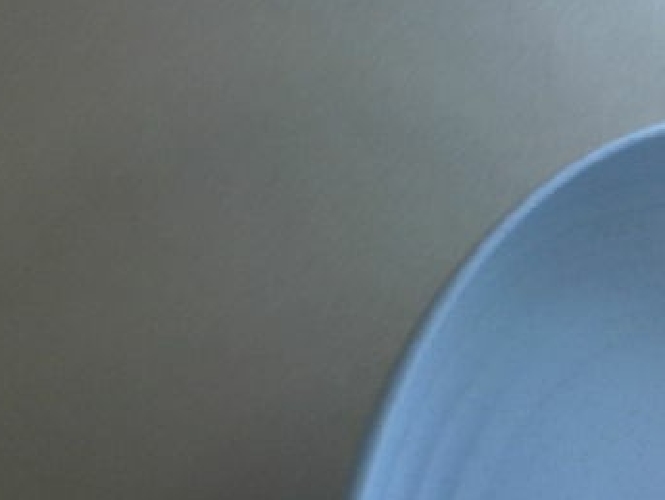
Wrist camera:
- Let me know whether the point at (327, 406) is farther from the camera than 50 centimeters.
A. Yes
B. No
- B
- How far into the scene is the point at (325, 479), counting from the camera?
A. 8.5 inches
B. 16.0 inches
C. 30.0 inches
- A
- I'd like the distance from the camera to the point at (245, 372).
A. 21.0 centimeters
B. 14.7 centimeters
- A
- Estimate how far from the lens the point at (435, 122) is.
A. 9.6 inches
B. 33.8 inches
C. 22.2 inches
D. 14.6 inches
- A
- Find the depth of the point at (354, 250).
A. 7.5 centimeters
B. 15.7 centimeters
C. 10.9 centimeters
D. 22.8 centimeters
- D
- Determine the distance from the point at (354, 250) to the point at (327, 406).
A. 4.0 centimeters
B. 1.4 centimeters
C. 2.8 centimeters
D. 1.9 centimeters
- A
